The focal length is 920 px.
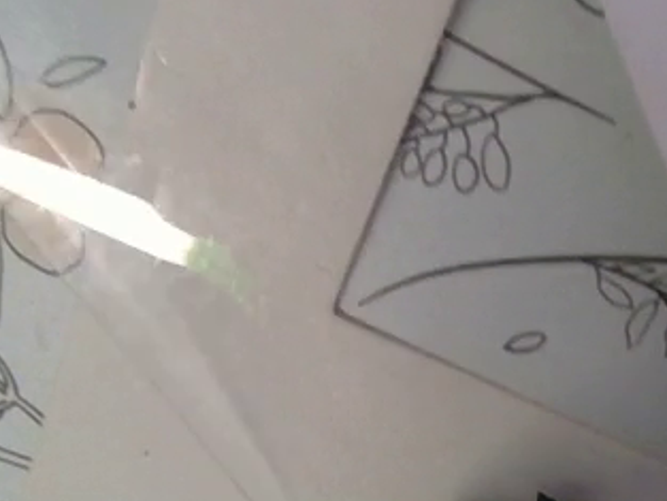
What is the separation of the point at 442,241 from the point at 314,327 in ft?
0.054

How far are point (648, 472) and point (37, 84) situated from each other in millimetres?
72

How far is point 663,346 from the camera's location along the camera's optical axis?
0.084 metres

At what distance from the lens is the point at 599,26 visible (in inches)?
3.04

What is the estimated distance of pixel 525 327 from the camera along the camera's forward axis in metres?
0.087

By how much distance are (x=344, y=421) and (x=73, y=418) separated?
1.23 inches

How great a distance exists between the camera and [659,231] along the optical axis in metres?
0.081

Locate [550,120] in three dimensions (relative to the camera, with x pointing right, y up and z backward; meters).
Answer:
(0.020, 0.012, -0.081)

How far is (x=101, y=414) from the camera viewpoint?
0.106 meters

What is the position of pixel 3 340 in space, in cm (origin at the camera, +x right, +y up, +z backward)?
(-3.5, -1.0, -10.6)

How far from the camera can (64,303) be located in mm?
103

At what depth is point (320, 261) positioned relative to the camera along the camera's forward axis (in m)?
0.092

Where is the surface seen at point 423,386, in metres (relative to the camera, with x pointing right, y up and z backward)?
(0.009, -0.014, -0.093)

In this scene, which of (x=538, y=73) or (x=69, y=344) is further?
(x=69, y=344)

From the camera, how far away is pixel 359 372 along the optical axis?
0.094m

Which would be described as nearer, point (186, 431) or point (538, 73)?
point (538, 73)

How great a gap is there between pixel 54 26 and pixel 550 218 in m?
0.051

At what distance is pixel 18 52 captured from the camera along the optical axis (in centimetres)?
9.5

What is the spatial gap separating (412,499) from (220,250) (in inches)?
1.30
